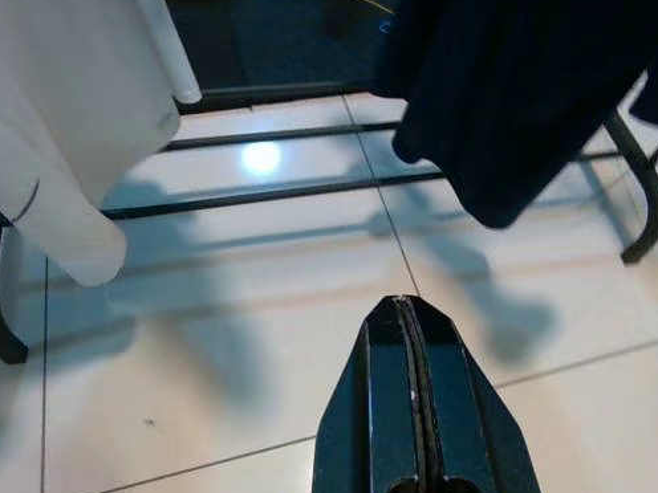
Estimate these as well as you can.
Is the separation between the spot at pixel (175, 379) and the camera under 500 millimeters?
no
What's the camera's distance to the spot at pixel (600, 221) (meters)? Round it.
0.93 meters or so.
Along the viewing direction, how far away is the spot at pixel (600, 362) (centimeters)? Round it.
Depth: 79 centimeters.
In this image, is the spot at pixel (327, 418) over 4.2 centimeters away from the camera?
yes
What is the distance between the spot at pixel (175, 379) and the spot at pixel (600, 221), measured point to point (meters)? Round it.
Estimated: 0.76 meters.
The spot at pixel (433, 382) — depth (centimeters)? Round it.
Close to 8 centimeters.
